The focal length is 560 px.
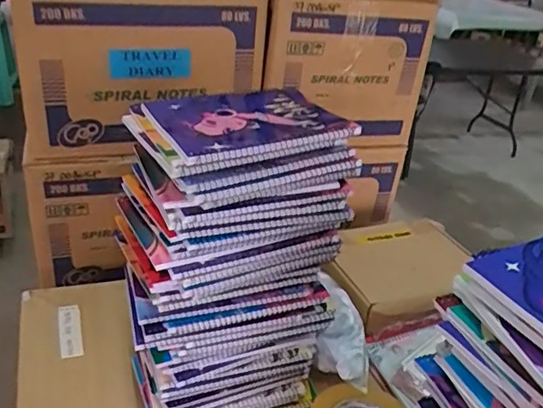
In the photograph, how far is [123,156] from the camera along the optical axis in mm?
1070

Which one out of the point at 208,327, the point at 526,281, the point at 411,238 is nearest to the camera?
the point at 526,281

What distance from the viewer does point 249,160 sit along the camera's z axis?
0.561m

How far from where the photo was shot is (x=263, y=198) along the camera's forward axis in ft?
1.888

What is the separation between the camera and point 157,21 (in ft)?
3.321

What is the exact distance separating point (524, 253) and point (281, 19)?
76.5 cm

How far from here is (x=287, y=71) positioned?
1.110 m

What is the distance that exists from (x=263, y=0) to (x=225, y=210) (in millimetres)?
656

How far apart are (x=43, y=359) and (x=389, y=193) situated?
34.53 inches

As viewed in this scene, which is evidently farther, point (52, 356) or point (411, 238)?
point (411, 238)

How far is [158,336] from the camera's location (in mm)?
635

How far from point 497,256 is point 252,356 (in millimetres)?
370

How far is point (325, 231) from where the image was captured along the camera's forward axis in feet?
2.086

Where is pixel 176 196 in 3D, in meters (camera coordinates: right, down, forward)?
(-0.095, -0.008, 0.556)

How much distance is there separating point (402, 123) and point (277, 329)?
28.90 inches

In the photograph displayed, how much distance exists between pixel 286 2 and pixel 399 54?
27.9cm

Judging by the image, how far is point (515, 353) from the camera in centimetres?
39.3

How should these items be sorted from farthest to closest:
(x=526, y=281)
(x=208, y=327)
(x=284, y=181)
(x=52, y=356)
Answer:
(x=52, y=356)
(x=208, y=327)
(x=284, y=181)
(x=526, y=281)

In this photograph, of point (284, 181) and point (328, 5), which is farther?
point (328, 5)

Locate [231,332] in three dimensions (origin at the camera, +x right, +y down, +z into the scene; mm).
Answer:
(-48, 154, 668)

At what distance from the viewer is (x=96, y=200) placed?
108.6 cm

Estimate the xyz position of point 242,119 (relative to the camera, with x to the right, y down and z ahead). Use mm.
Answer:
(-33, -94, 619)

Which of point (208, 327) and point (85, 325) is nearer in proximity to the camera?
point (208, 327)
